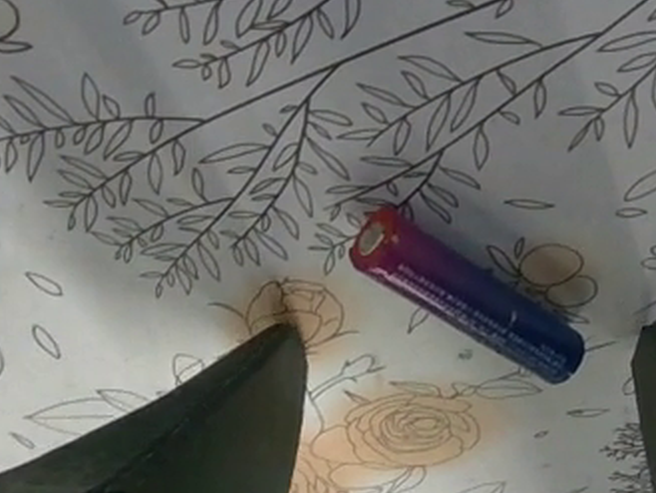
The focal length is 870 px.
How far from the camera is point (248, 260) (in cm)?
14.0

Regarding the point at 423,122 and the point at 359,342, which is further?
the point at 359,342

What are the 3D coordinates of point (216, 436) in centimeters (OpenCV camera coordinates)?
(-1.2, 2.2, 10.5)

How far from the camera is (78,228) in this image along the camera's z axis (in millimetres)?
138

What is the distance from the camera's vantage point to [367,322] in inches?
5.87

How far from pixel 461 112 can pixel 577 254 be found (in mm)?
34

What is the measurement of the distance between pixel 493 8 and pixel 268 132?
36 mm

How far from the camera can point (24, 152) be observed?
0.13 meters

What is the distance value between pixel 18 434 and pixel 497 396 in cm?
9.3

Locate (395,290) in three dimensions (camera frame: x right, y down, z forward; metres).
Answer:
(0.011, 0.007, 0.130)

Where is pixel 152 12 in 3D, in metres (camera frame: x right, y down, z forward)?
(-0.021, -0.029, 0.110)

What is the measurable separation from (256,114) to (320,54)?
0.044ft

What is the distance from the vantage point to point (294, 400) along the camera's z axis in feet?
0.47

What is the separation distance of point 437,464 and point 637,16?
0.353 ft

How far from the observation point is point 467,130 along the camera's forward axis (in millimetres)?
118

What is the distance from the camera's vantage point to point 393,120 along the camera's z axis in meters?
0.12

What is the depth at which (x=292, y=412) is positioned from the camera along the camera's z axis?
0.474 ft

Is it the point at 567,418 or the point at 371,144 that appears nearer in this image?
the point at 371,144

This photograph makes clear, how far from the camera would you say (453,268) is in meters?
0.13

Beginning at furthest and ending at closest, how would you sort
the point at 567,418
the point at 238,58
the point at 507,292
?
the point at 567,418 → the point at 507,292 → the point at 238,58

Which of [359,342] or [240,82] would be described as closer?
[240,82]

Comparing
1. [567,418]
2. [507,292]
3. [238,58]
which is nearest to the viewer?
[238,58]

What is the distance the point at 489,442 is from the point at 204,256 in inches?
2.83
